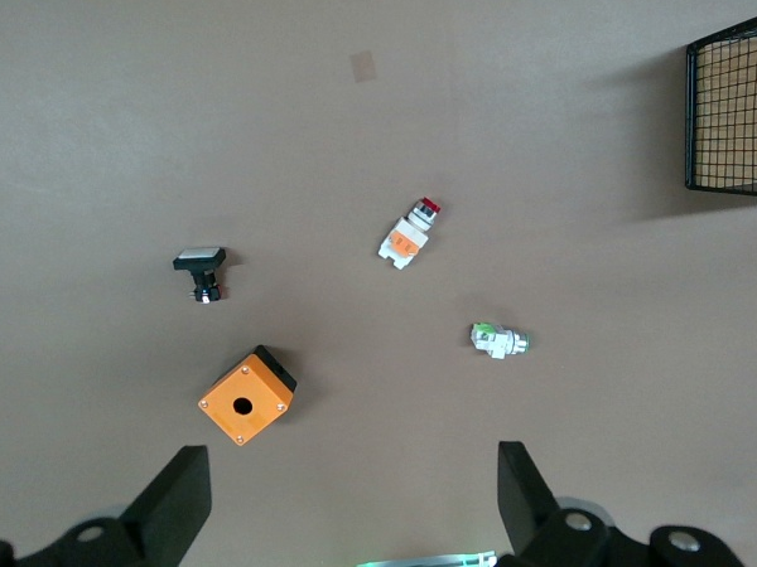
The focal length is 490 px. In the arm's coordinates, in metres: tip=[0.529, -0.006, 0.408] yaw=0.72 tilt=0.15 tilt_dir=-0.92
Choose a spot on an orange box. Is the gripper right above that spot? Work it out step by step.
Orange box: pixel (252, 396)
Where the gripper would land: (381, 240)
Gap right in the image: about -0.147 m
Gap up in the image: about -0.161 m
Image right, in the arm's axes = (cos(yaw), sin(yaw)) = (cos(0.72), sin(0.72)) = (0.752, 0.659)
Image up, in the arm's axes = (-sin(yaw), cos(yaw)) = (-0.659, 0.752)
Move = gap right * image right + gap up * image up = -0.147 * (0.752, 0.659) + (-0.161) * (-0.659, 0.752) = (-0.004, -0.218) m
Goal = tip + move = (0.529, -0.006) + (-0.004, -0.218) = (0.525, -0.224) m
Length of the move = sqrt((-0.004)^2 + (-0.218)^2) = 0.218 m
Lined up (within 0.02 m)? 0.218 >= 0.02, so no
